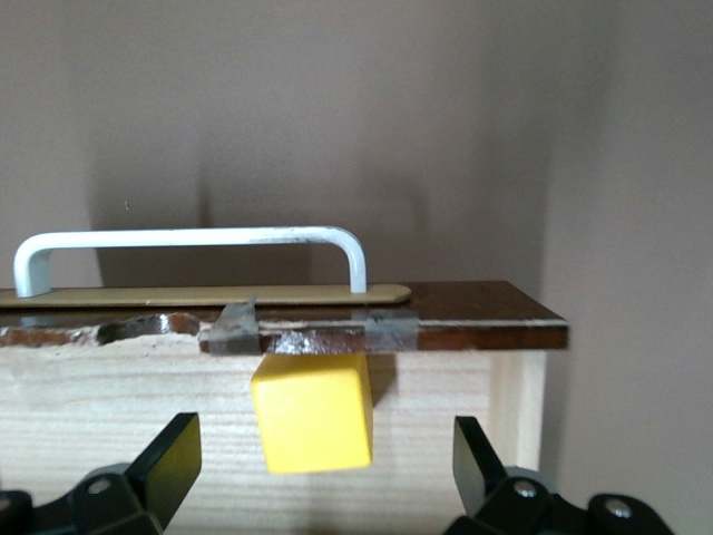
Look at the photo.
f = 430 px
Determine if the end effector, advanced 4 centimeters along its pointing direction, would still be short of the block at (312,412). no
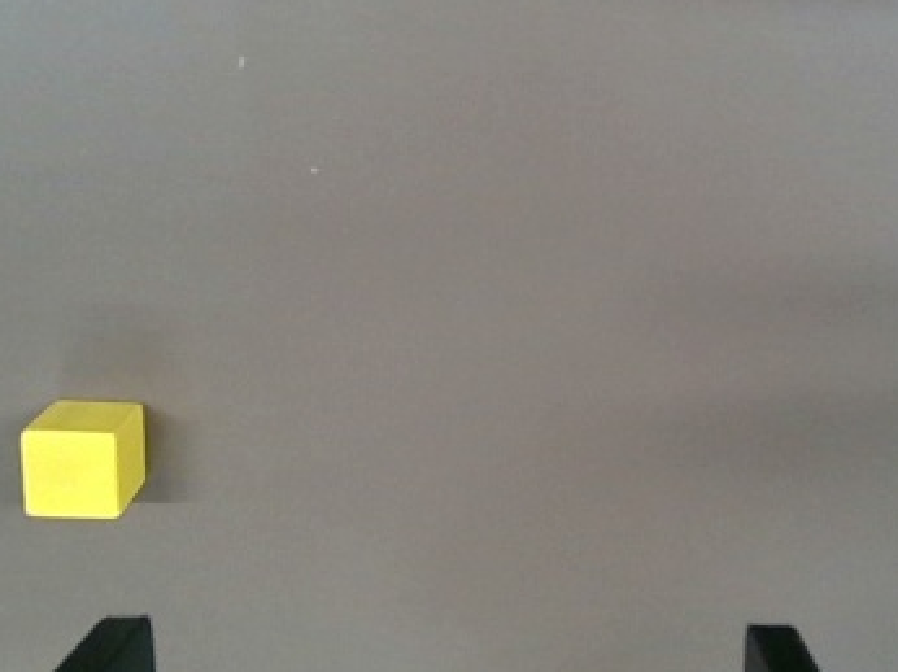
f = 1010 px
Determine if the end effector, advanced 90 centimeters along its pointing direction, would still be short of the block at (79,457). no
